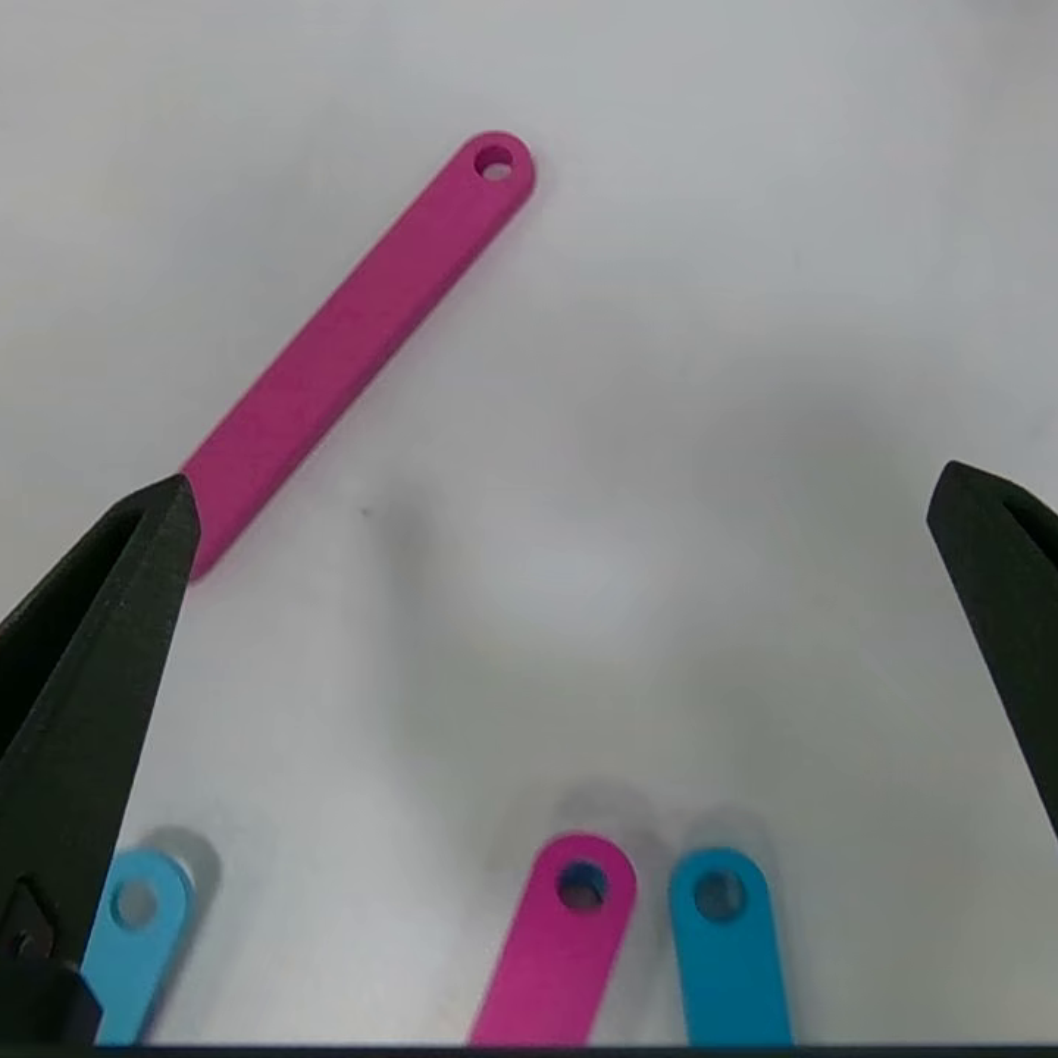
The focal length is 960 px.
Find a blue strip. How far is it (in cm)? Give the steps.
Location: (735, 1004)
Edge pixels: (678, 957), (777, 942)
Size in pixels = √((777 − 678)² + (957 − 942)²) = 100 px
True size ≈ 1.8 cm
Depth = focal length × true size ÷ size in pixels = 960 × 1.8 ÷ 100 = 17.3 cm
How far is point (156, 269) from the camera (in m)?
0.23
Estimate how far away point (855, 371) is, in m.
0.20
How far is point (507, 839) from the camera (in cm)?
18.6
